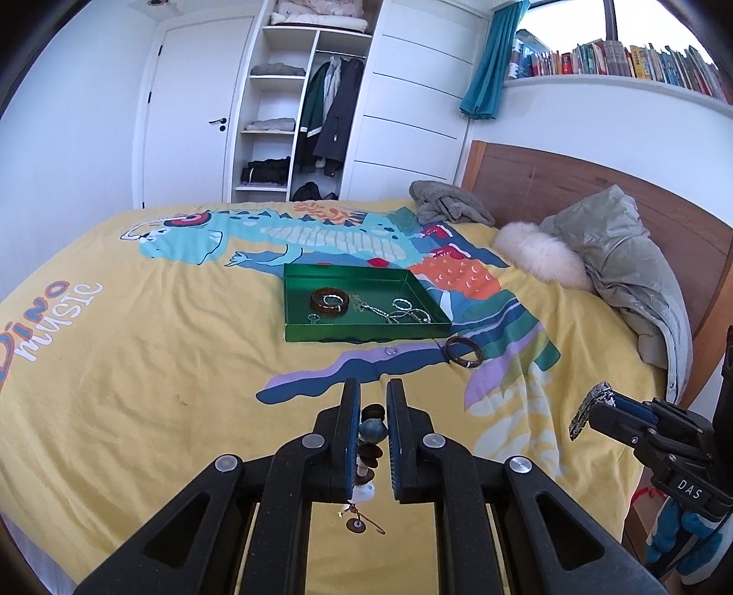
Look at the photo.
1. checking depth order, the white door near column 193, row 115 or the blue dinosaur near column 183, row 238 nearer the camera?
The blue dinosaur
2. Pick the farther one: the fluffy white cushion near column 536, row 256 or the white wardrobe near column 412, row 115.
The white wardrobe
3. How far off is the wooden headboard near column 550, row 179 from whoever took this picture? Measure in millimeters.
Approximately 885 mm
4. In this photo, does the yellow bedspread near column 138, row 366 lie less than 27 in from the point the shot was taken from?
Yes
